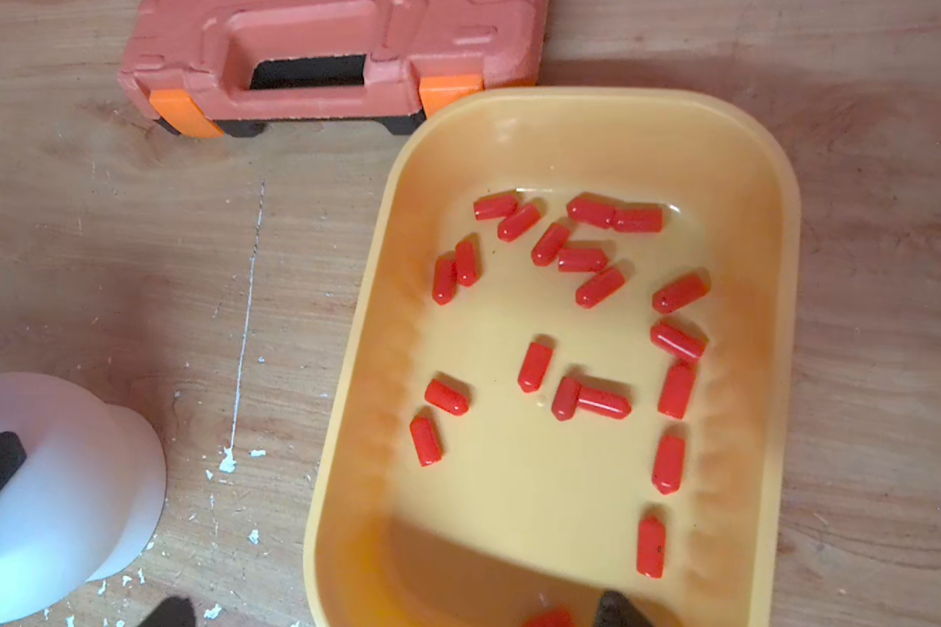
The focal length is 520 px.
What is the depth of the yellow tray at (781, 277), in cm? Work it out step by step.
Actual span ≈ 17.1 cm
Edge pixels: (330, 416), (783, 457)
Span in pixels = √((783 - 330)² + (457 - 416)²) = 455 px
Depth = focal length · actual span / span in pixels = 520 · 17.1 / 455 = 19.5 cm
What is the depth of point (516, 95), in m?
0.244
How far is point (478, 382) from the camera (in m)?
0.277
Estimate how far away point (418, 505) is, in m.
0.272
